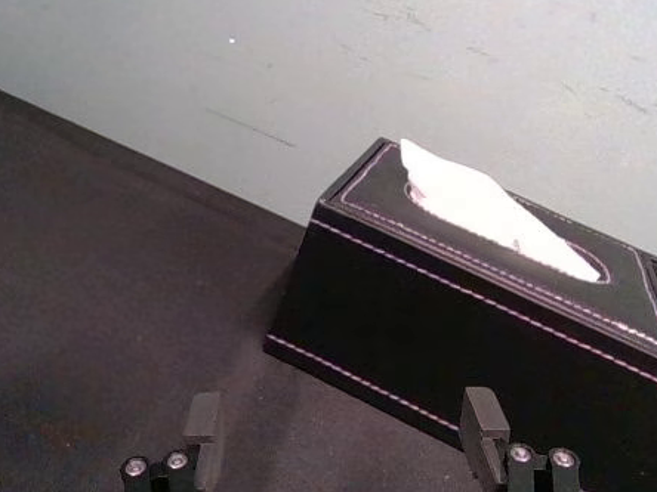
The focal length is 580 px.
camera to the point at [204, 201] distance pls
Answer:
Approximately 16.8 in
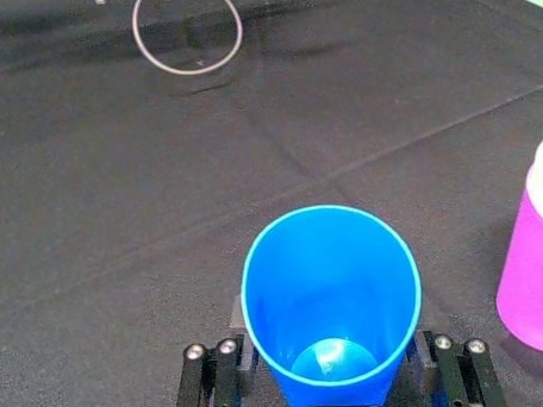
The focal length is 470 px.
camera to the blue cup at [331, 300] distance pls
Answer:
Approximately 7.9 in
